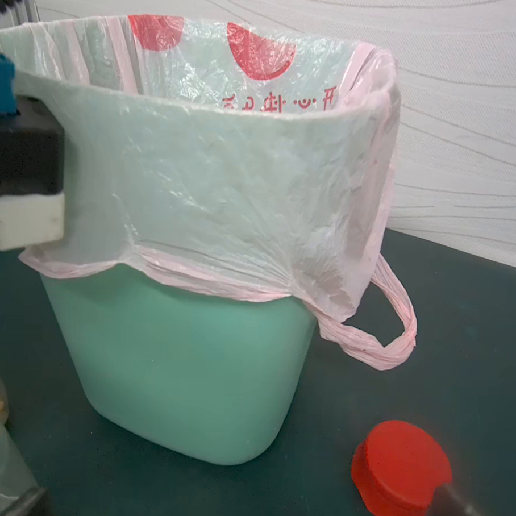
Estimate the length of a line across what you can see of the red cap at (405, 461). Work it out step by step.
Physical span ≈ 7.2 cm
Edge pixels: (375, 515), (423, 431)
Span in the image = √((423 - 375)² + (515 - 431)²) = 97 px
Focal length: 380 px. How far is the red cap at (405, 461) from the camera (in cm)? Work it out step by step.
Depth = focal length · physical span / span in the image = 380 · 7.2 / 97 = 28.2 cm
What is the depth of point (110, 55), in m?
0.286
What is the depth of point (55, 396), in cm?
35.0
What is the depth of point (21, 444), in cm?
31.5
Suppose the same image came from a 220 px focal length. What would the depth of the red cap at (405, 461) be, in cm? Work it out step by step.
Depth = focal length · physical span / span in the image = 220 · 7.2 / 97 = 16.3 cm
